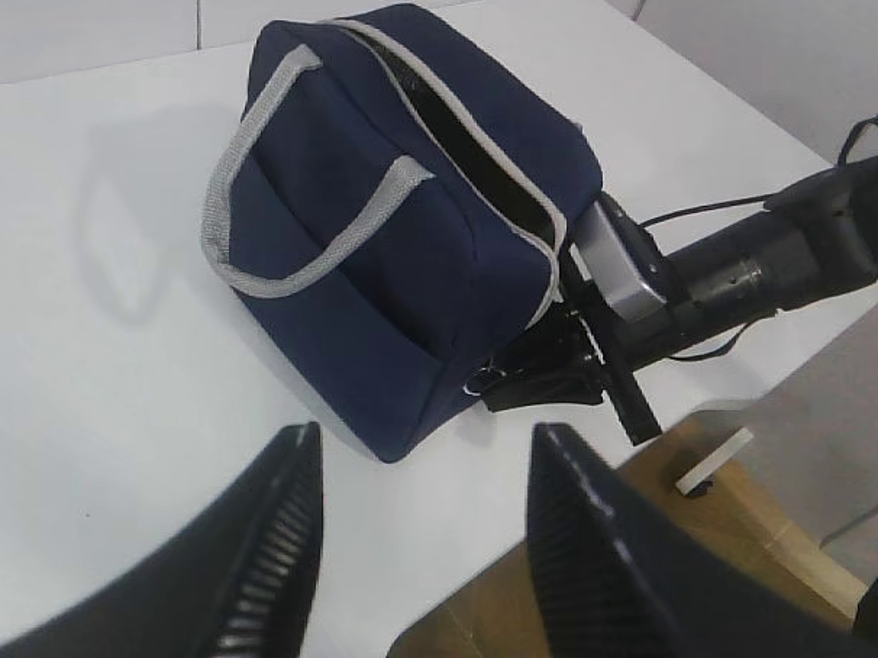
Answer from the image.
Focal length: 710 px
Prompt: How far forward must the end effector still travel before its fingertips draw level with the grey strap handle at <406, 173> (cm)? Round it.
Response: 26 centimetres.

